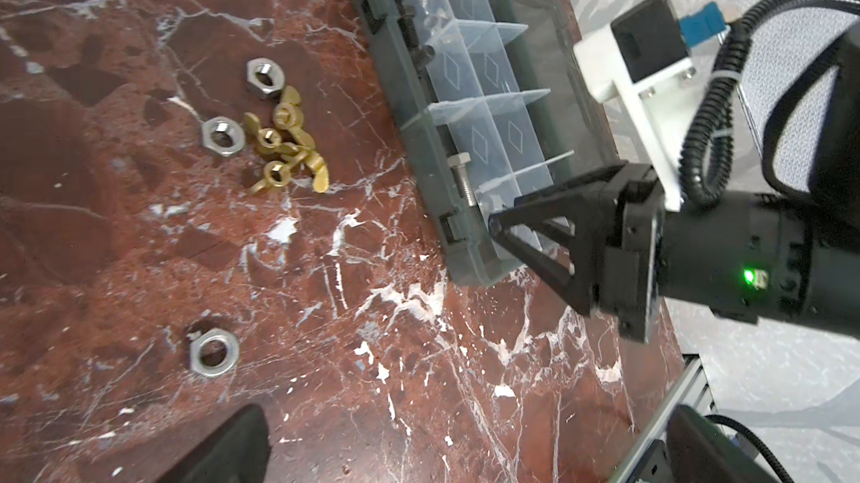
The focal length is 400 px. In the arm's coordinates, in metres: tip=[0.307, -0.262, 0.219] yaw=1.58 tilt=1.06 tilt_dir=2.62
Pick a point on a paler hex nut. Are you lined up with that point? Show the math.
Paler hex nut: pixel (264, 73)
Spot straight below the gripper: (235, 401)
Gap right in the picture ≈ -0.022 m, after correcting for the viewing angle (in raw pixels, the point is right of the landing spot)
Gap up in the picture ≈ 0.206 m
Picture right, in the arm's axes = (cos(yaw), sin(yaw)) = (cos(1.58), sin(1.58)) = (-0.009, 1.000)
Picture up, in the arm's axes = (-sin(yaw), cos(yaw)) = (-1.000, -0.009)
Move = gap right × picture right + gap up × picture up = -0.022 × (-0.009, 1.000) + 0.206 × (-1.000, -0.009) = (-0.206, -0.024) m
Goal = tip + move = (0.307, -0.262) + (-0.206, -0.024) = (0.101, -0.286) m
Distance to move = √((-0.206)² + (-0.024)²) = 0.207 m
Lined up (within 0.02 m)? 0.207 ≥ 0.02, so no
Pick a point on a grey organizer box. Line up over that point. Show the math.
Grey organizer box: pixel (459, 103)
Spot straight below the gripper: (235, 401)
Gap right in the picture ≈ 0.121 m
Gap up in the picture ≈ 0.222 m
Picture right, in the arm's axes = (cos(yaw), sin(yaw)) = (cos(1.58), sin(1.58)) = (-0.009, 1.000)
Picture up, in the arm's axes = (-sin(yaw), cos(yaw)) = (-1.000, -0.009)
Move = gap right × picture right + gap up × picture up = 0.121 × (-0.009, 1.000) + 0.222 × (-1.000, -0.009) = (-0.223, 0.119) m
Goal = tip + move = (0.307, -0.262) + (-0.223, 0.119) = (0.084, -0.143) m
Distance to move = √((-0.223)² + 0.119²) = 0.253 m
Lined up before moving (within 0.02 m)? 0.253 ≥ 0.02, so no
